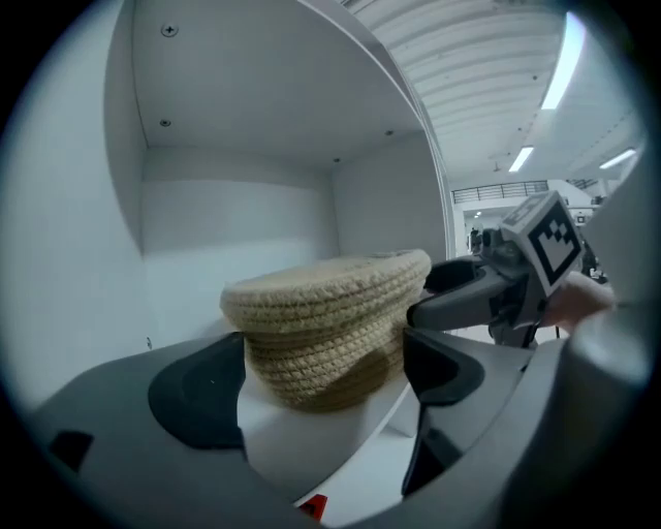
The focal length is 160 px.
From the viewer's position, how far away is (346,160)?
0.315 meters

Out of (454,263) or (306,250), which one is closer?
(454,263)

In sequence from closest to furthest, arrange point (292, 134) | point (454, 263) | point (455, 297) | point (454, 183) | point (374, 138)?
point (455, 297)
point (454, 263)
point (292, 134)
point (374, 138)
point (454, 183)

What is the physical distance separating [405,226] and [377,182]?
0.347 ft

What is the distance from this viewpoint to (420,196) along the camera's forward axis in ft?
0.764

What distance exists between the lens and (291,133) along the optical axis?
20.6cm

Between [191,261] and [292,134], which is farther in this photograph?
[292,134]

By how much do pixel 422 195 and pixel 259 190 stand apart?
0.936 ft

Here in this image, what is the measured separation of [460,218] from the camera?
280.1 cm

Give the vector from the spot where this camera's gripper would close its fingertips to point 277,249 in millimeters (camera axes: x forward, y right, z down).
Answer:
(172, -105, -77)

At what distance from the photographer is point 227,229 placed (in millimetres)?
220

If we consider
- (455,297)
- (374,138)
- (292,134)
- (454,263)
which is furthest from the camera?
(374,138)

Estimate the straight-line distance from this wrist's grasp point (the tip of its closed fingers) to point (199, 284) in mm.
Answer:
218

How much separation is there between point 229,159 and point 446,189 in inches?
22.67

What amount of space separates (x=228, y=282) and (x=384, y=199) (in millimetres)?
316

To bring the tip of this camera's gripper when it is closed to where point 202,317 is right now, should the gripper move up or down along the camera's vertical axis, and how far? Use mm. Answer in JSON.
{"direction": "down", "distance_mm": 33}

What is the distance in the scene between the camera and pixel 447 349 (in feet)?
0.198

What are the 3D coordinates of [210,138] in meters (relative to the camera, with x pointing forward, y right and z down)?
(0.164, -0.181, -0.187)

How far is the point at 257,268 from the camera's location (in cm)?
25.8

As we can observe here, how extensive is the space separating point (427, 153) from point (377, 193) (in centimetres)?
11.8

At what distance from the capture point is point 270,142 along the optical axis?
216mm

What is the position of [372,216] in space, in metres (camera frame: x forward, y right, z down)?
(0.309, 0.090, -0.094)

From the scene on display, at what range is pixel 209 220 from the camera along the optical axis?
0.199 meters

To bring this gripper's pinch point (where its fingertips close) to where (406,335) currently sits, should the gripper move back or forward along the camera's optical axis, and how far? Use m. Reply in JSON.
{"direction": "back", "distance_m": 0.021}

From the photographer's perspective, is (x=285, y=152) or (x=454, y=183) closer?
(x=285, y=152)

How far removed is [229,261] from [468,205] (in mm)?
5512

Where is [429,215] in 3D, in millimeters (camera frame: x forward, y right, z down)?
(229, 168, -78)
